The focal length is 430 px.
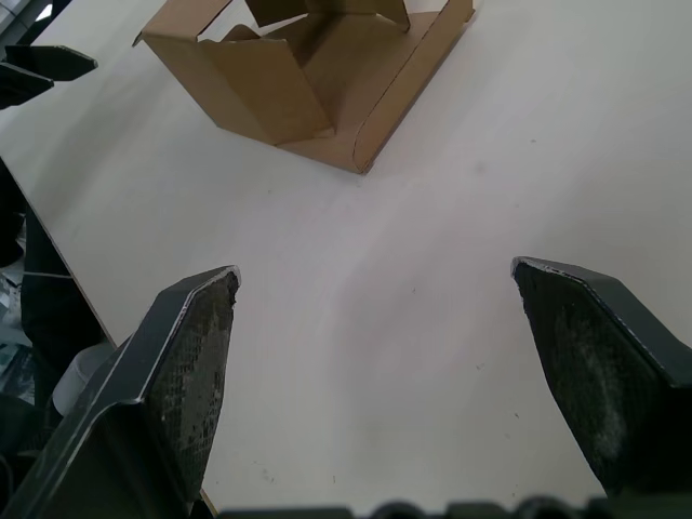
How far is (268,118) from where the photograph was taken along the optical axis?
22.3cm

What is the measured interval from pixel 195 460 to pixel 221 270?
0.132ft

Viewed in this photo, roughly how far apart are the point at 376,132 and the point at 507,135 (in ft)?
0.189

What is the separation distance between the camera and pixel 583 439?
0.075 m

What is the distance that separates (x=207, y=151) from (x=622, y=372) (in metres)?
0.258

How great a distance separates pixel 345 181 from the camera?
206 millimetres

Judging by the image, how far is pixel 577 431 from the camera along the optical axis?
0.251 feet

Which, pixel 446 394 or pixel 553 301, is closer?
pixel 553 301

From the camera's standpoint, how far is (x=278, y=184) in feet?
0.743

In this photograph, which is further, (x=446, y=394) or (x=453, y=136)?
(x=453, y=136)

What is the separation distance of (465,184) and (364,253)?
0.165 feet

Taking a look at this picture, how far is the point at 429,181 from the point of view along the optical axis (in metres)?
0.183

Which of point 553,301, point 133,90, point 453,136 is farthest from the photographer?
point 133,90

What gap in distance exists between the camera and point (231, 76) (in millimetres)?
205

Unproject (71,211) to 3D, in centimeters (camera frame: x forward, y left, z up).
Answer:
(31.1, 20.2, 3.3)

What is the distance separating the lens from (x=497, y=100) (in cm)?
18.7

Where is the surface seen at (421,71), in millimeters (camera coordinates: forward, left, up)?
(205, -37, 89)

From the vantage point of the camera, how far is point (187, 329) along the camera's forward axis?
7.0 centimetres

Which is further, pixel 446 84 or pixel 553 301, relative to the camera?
pixel 446 84

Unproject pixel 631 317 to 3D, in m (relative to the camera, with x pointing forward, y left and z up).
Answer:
(0.067, -0.046, -0.010)

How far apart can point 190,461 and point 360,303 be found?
0.353ft

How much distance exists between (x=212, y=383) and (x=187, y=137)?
245mm

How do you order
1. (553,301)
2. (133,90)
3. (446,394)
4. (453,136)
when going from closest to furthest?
(553,301) → (446,394) → (453,136) → (133,90)
